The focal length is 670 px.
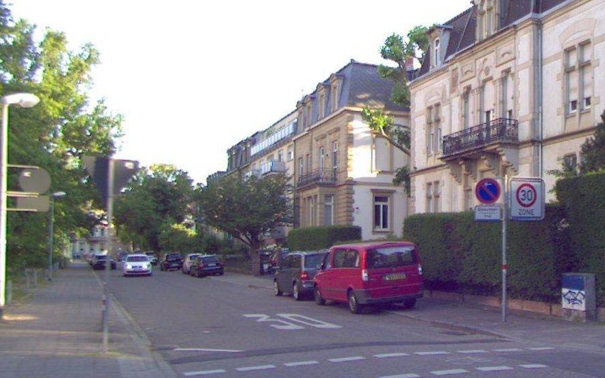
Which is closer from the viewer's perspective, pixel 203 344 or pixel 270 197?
pixel 203 344

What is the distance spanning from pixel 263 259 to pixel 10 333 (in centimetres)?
3360

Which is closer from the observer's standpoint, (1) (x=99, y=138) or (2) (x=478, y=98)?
(2) (x=478, y=98)

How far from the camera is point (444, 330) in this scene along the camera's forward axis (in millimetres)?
14259

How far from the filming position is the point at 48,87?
6597cm

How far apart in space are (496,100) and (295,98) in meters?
31.6

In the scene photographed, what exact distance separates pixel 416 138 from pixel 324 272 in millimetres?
17368

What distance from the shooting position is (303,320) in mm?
16013

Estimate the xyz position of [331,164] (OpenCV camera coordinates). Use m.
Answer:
(2.18, -1.67, 49.29)

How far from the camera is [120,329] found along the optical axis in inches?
576

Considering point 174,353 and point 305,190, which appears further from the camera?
point 305,190

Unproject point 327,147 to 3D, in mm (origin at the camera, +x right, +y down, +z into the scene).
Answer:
(1926, -2892, 49529)

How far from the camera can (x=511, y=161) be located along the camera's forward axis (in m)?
26.5

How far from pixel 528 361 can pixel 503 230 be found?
764 cm

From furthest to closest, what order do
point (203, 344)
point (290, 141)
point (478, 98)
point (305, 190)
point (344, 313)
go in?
1. point (290, 141)
2. point (305, 190)
3. point (478, 98)
4. point (344, 313)
5. point (203, 344)

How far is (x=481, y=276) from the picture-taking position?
694 inches

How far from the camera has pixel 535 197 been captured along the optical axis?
1484cm

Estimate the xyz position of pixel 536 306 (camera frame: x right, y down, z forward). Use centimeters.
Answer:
(586, 283, 1616)

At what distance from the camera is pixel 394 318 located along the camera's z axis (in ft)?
56.0

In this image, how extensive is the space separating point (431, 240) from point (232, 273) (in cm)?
2688

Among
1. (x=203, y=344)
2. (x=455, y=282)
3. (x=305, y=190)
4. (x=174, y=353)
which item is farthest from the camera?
(x=305, y=190)

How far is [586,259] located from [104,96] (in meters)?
57.1

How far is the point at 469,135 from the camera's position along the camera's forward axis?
29.9 metres
